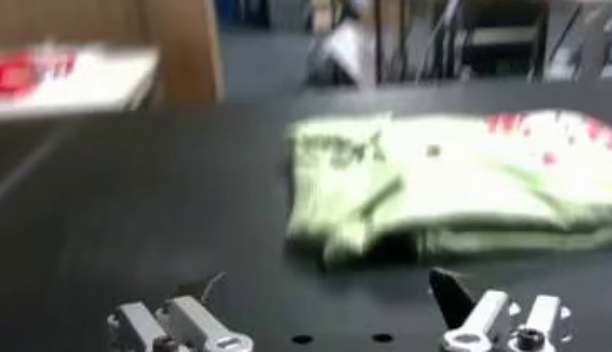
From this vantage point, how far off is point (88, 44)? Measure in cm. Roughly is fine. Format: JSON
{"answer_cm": 147}
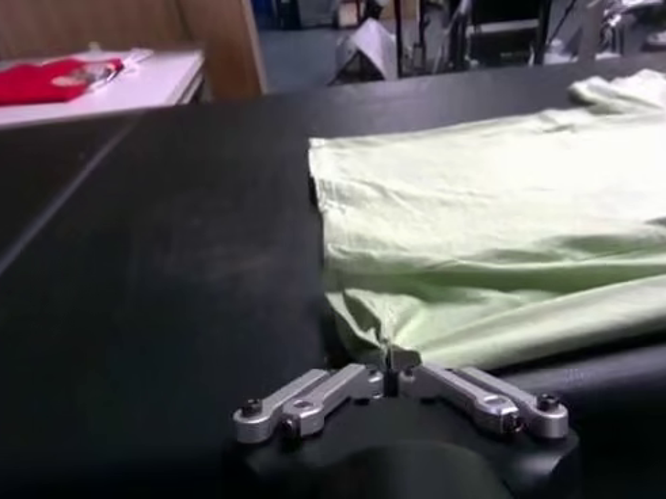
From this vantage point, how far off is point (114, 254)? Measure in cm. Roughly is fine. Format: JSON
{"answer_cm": 35}
